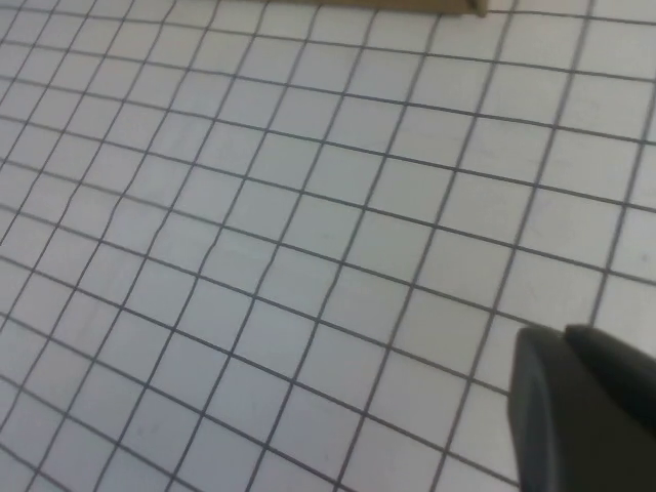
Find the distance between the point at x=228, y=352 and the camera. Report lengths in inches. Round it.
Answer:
Roughly 15 inches
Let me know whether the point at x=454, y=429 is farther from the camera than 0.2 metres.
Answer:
Yes
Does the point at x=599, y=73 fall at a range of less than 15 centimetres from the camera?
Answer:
No
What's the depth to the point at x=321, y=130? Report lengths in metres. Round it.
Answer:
Roughly 0.41 metres
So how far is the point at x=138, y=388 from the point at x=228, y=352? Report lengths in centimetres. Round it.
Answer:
Roughly 7 centimetres
